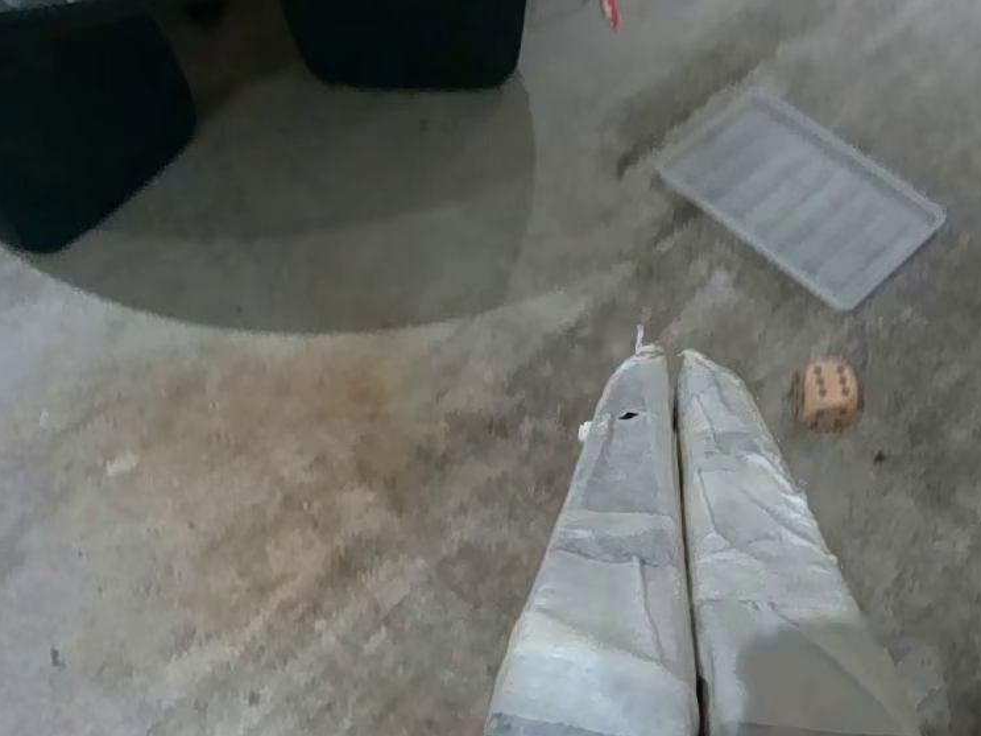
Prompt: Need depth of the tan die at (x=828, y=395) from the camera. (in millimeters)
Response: 775 millimeters.

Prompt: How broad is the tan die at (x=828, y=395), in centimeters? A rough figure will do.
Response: 6 centimeters.

